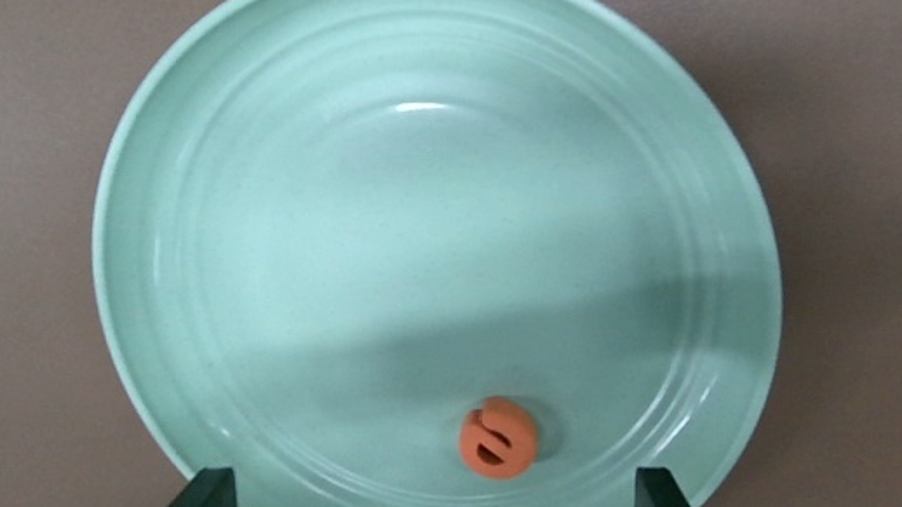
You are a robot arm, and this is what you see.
Query: Would you say the green plate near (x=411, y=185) is left or right of the gripper?
Result: Left
Query: How much further along its pointing direction must the tool tip go to reach the level of the green plate? A rough figure will do.
Result: Roughly 4 cm
